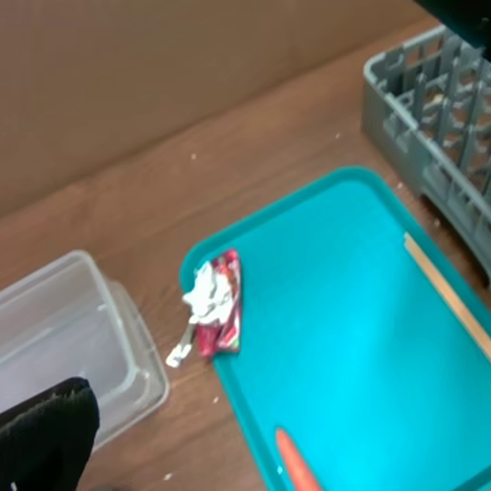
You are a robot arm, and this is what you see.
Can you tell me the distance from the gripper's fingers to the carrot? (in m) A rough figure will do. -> 0.41
